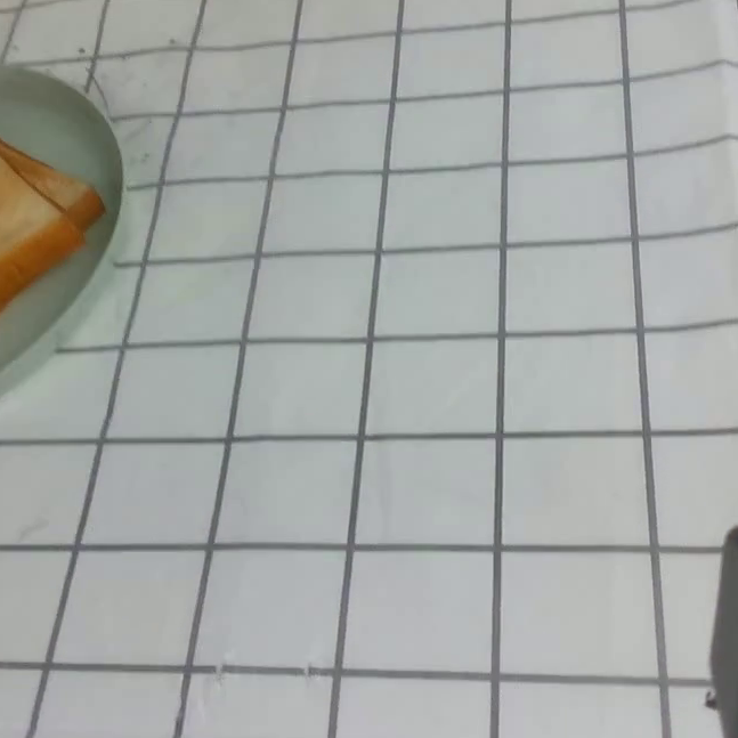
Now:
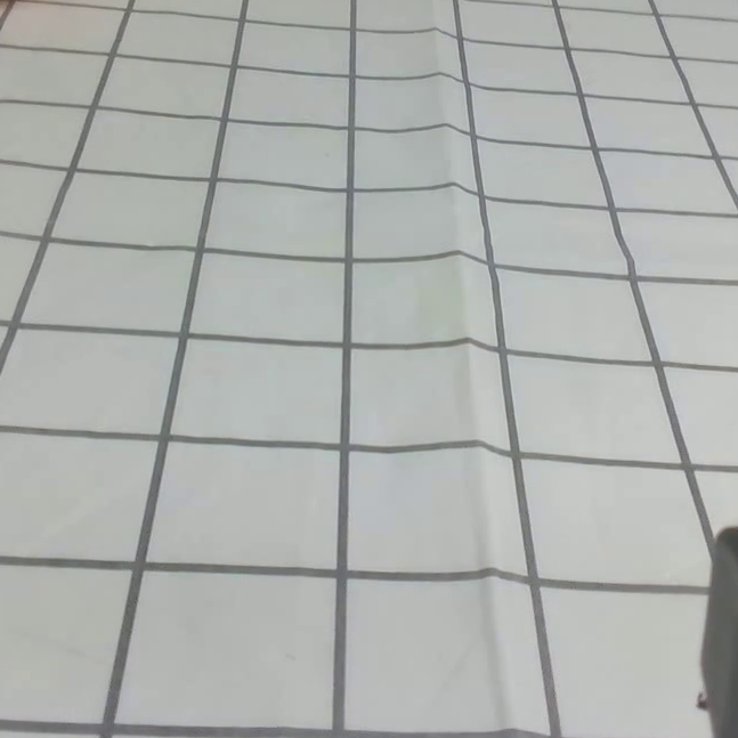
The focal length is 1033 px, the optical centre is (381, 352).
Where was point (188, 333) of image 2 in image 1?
[507, 243]
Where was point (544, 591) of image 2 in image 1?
out of view
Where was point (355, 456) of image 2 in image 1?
[649, 337]
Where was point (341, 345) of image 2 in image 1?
[630, 238]
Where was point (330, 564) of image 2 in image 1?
[637, 426]
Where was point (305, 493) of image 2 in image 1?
[612, 372]
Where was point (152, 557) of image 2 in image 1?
[507, 428]
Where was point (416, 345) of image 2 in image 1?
[695, 230]
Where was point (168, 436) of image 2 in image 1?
[504, 333]
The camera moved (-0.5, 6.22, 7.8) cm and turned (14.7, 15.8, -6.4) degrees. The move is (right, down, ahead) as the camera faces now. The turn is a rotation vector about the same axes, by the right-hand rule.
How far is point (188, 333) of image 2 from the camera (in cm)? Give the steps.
Same point in image 1: (507, 243)
Lens distortion: small
With the camera's turn undone = (507, 243) rotated by (-14.7, -15.8, 6.4) degrees = (216, 510)
Disparity in y = 510 - 333 = 177 px
Pixels from centre = 510 - 352 = 158 px
Depth = (focal length * move down - pixels from centre * move ahead) / disparity = (1033 * 6.22 - 158 * 7.8) / 177 = (6425.26 - 1232.4) / 177 = 5192.86 / 177 = 29.3 cm
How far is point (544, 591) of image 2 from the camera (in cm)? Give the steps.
Same point in image 1: out of view, so can't triangulate
Depth ~ 24.0 cm
